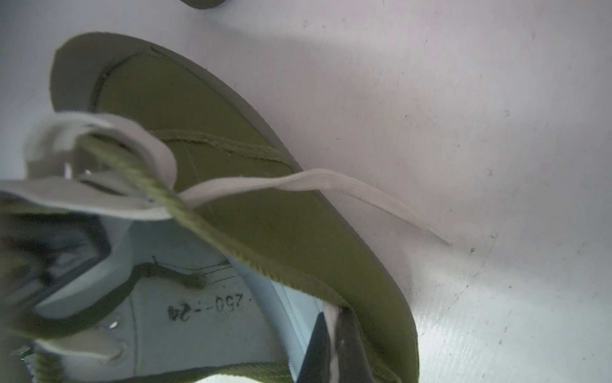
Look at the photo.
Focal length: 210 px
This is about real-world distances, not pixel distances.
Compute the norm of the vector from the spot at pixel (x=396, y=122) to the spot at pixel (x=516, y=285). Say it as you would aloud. One hundred sixteen millimetres.
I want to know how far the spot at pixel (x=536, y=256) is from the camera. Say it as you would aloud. One hundred twenty-three millimetres.
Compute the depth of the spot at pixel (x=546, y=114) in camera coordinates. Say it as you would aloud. One hundred nineteen millimetres.
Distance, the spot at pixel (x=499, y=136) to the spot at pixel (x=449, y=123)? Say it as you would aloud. Twenty-seven millimetres.
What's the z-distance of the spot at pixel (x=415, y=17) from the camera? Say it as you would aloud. One hundred thirty-six millimetres.
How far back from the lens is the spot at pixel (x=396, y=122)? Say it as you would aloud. One hundred forty-two millimetres.
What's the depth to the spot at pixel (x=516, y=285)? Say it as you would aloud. One hundred twenty-six millimetres.
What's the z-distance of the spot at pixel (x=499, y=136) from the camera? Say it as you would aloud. One hundred twenty-six millimetres.
